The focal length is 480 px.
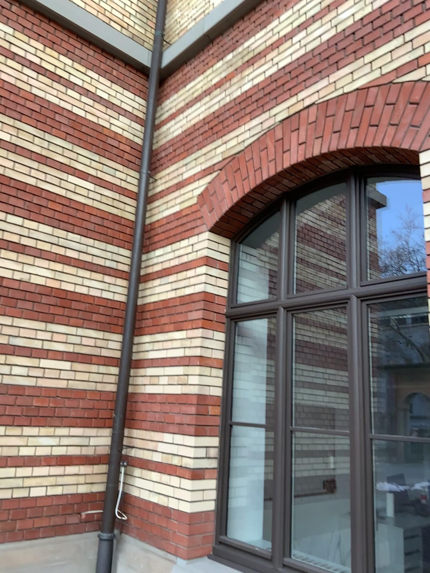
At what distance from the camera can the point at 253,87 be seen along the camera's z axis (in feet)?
12.0

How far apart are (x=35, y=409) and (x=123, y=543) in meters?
1.21

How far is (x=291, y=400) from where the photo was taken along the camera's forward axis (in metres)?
3.21

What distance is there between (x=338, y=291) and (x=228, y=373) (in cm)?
114

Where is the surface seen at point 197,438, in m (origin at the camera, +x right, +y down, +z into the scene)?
(-0.12, 1.12, 3.37)

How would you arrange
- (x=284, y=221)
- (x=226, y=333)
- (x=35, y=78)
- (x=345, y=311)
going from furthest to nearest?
(x=35, y=78)
(x=226, y=333)
(x=284, y=221)
(x=345, y=311)

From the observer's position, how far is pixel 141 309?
406 cm

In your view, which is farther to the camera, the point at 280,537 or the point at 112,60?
the point at 112,60

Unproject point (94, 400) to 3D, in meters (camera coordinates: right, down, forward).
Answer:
(-0.97, 0.97, 3.85)

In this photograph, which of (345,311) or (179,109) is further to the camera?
(179,109)

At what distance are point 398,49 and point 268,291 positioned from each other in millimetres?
1934

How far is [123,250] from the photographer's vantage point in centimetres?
425

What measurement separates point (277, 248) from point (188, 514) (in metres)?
1.94

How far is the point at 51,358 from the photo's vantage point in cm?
372

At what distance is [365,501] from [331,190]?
2.01 meters

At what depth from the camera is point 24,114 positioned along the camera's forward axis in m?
3.86

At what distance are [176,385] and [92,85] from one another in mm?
2780

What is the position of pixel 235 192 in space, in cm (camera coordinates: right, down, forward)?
(16, -66, 357)

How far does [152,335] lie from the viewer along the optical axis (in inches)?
154

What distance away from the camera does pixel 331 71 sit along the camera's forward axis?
3.07m

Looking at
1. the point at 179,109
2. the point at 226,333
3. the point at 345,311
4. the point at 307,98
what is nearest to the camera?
the point at 345,311

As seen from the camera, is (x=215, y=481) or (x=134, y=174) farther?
(x=134, y=174)

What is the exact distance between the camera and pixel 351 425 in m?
2.70
